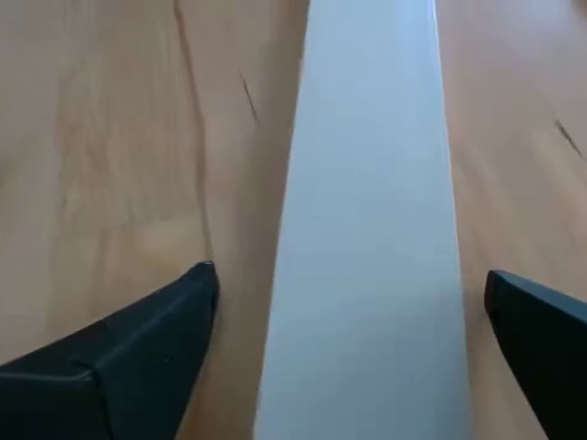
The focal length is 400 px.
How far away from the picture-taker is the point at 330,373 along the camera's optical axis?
0.09 meters

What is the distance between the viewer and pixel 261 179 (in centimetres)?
12.7

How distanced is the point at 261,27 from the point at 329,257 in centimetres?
10.5

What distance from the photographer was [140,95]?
14.2 centimetres

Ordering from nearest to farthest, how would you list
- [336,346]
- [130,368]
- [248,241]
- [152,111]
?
[130,368], [336,346], [248,241], [152,111]

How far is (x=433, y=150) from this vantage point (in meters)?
0.12

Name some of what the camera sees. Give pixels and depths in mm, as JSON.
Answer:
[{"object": "white cover strip", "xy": [367, 232], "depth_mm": 110}]

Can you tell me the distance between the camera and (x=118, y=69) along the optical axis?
0.15m

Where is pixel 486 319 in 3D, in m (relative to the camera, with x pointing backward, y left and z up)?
(-0.107, -0.054, -0.028)

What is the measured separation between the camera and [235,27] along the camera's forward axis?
0.524ft

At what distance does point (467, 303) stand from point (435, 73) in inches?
3.21

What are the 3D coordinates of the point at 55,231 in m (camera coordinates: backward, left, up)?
(-0.118, 0.069, -0.003)

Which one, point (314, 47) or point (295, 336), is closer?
point (295, 336)

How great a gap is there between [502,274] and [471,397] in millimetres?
33

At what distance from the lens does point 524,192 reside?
0.413 feet

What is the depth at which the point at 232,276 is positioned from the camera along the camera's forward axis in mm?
113

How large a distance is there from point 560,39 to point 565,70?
1.9 centimetres

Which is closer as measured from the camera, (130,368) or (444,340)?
(130,368)
